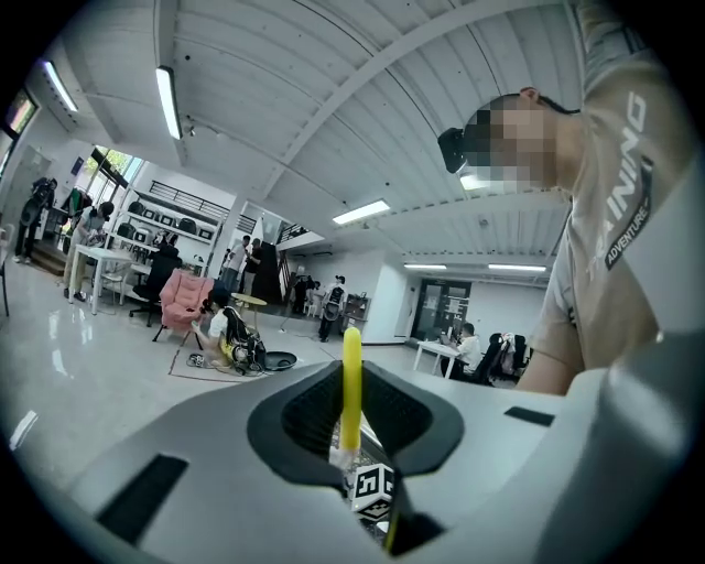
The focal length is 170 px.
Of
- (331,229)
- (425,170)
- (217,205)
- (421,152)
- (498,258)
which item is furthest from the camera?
(217,205)

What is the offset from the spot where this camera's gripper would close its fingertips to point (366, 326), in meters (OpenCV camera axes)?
(0.389, 1.178, 4.330)

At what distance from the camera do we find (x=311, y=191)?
109.86 inches

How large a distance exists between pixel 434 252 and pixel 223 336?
4697 millimetres

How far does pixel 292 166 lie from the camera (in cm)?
221.8

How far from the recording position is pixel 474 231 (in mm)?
2656

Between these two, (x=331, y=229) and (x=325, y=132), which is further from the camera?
(x=331, y=229)

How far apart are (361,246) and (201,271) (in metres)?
4.06

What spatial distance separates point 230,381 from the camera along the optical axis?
1.31 metres

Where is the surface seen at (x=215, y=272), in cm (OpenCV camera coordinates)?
(-271.7, -18.1, 277.0)

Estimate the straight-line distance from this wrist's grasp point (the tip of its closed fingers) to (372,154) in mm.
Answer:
2318

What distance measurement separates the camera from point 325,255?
20.537 feet

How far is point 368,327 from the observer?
4514mm

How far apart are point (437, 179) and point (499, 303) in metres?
4.44

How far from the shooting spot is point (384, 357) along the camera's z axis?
3862 millimetres

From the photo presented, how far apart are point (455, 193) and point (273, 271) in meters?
6.75

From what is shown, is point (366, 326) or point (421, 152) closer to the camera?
point (421, 152)

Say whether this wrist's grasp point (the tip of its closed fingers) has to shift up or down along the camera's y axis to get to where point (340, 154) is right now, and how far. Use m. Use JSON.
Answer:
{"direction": "up", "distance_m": 1.707}

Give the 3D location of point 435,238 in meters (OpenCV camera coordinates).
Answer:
(1.859, -0.960, 3.395)

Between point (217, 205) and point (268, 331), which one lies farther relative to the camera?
point (217, 205)

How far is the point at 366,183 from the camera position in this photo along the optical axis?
231.4 cm

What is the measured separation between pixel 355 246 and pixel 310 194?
7.869 feet

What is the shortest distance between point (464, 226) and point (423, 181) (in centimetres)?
132.8

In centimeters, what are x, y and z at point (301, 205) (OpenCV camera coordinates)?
(-111.2, -168.5, 339.4)

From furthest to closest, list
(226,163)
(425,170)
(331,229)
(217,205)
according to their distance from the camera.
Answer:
(217,205)
(331,229)
(226,163)
(425,170)

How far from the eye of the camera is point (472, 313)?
14.963 feet

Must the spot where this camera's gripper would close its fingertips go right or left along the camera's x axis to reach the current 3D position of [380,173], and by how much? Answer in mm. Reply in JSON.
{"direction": "right", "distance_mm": 389}
